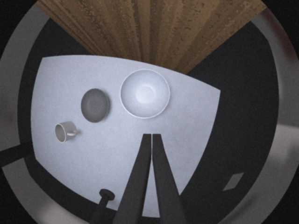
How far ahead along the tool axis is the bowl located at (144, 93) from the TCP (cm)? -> It's 25.8 centimetres.
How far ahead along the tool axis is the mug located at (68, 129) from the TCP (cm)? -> It's 14.7 centimetres.
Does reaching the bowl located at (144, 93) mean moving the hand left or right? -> Hmm, left.
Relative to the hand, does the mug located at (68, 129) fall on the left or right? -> Left.
